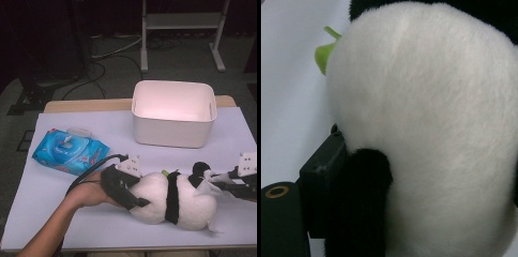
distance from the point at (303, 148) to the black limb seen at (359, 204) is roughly 6.2 inches
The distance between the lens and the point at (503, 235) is 3.1 inches.
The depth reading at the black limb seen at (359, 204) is 2.4 inches.
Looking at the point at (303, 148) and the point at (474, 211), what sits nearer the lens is the point at (474, 211).
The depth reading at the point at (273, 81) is 9.2 inches.
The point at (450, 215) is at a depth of 2.6 inches.
